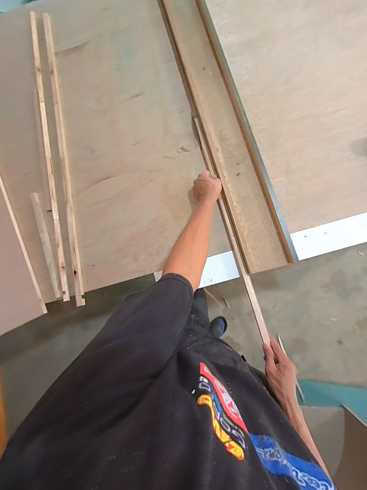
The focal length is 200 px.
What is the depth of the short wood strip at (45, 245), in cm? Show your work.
Endpoints: (33, 193), (59, 298)
True span: about 35.7 cm
Span in the image = sqrt((59 - 33)^2 + (298 - 193)^2) = 108 px
Depth = focal length * true span / span in the image = 200 * 35.7 / 108 = 66.1 cm
